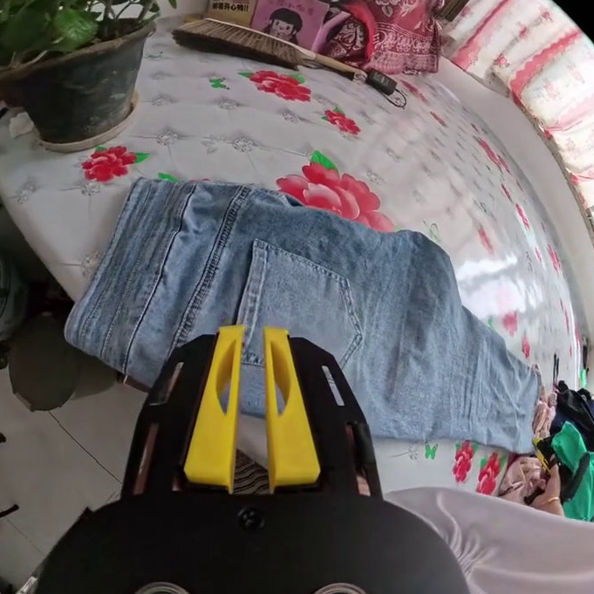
- Locate the blue jeans and estimate the distance from the camera (m).
= (290, 304), 0.32 m
- What distance separates the spot at pixel (105, 337) from the camera in m?
= 0.22
- Guess how far the spot at pixel (459, 380) is from the lens. Report lengths in m.
= 0.46
